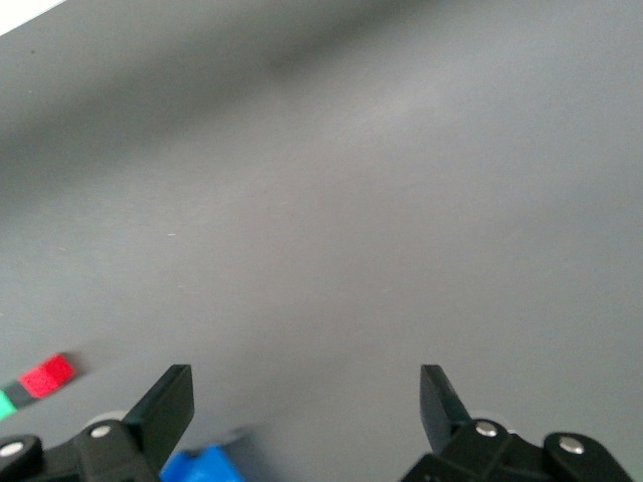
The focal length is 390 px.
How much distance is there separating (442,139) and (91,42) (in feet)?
1.498

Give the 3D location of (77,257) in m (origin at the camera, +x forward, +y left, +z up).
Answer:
(0.516, 0.329, -0.020)

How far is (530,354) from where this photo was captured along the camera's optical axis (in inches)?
21.11

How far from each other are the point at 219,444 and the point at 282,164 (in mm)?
404

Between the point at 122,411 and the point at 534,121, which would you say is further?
the point at 122,411

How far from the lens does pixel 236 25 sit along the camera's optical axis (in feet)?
1.568

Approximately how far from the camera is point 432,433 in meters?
0.131

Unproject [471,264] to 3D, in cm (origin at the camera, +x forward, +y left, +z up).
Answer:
(51.9, -19.7, -2.9)

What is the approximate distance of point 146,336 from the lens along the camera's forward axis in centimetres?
53.0

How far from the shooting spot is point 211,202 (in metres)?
0.507

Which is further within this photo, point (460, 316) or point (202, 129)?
point (460, 316)

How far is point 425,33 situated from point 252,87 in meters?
0.226

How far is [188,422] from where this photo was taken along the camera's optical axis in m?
0.149

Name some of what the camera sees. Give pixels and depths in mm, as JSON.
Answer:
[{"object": "red cube", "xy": [45, 377], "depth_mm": 502}]

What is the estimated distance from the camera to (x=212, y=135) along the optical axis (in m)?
0.495

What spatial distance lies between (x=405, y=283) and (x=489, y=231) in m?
0.131

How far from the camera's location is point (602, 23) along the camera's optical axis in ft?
1.573

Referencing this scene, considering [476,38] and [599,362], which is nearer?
[476,38]
